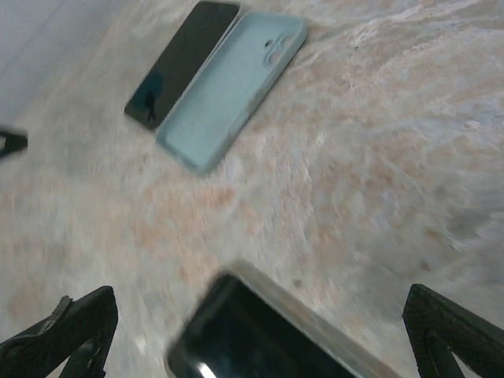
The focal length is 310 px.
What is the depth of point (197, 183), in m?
0.243
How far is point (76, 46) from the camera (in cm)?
44.4
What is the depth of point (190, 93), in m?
0.277
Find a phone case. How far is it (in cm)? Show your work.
Position in the image: (201, 127)
Edges: (178, 159), (285, 14)
Span in pixels = √((285 - 178)² + (159 - 14)²) = 180 px
Physical span ≈ 15.2 cm
Depth = focal length × physical span / span in pixels = 310 × 15.2 / 180 = 26.2 cm
